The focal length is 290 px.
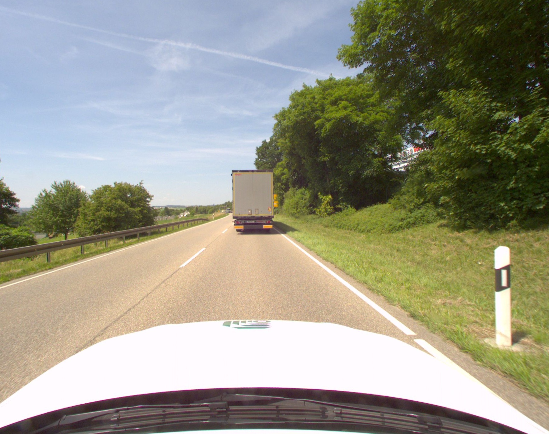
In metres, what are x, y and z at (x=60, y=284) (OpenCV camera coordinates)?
(-4.94, 1.54, 6.33)

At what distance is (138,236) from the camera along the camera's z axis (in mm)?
17114

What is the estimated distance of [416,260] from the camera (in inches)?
350

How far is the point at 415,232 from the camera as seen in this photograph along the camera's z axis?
14.5 m

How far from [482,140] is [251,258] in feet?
29.7

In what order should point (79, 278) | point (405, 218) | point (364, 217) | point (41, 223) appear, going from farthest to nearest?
point (41, 223) → point (364, 217) → point (405, 218) → point (79, 278)

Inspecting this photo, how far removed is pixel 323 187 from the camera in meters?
29.6

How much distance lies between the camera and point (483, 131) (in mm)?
11615

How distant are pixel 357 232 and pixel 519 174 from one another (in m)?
8.47

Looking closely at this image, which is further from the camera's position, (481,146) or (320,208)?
(320,208)

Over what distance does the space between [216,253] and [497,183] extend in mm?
10414

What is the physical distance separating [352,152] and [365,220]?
32.0 feet

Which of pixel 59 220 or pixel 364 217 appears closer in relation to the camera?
pixel 364 217

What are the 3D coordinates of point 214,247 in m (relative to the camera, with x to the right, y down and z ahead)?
(-2.52, 1.24, 12.05)

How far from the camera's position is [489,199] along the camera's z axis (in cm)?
1147

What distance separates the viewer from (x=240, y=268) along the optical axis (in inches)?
303

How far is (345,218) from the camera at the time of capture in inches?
859

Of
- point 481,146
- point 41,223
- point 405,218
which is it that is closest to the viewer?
point 481,146

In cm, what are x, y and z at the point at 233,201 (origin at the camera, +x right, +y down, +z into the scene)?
(-252, -92, 1715)

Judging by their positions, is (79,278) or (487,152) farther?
(487,152)

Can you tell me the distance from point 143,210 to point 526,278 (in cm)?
2214

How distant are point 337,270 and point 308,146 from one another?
75.2 ft

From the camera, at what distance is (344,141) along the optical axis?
25.4 metres
